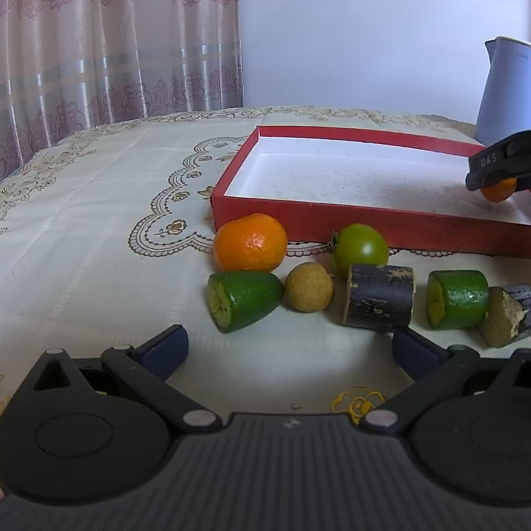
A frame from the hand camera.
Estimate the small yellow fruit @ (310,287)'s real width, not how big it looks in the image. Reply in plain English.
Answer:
The estimated width of the small yellow fruit @ (310,287) is 1.0 inches.
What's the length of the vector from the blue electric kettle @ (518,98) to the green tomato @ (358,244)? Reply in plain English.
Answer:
The vector from the blue electric kettle @ (518,98) to the green tomato @ (358,244) has a length of 19.6 inches.
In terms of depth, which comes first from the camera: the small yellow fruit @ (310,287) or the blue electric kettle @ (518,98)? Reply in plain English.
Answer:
When the small yellow fruit @ (310,287) and the blue electric kettle @ (518,98) are compared by distance to the camera, the closer is the small yellow fruit.
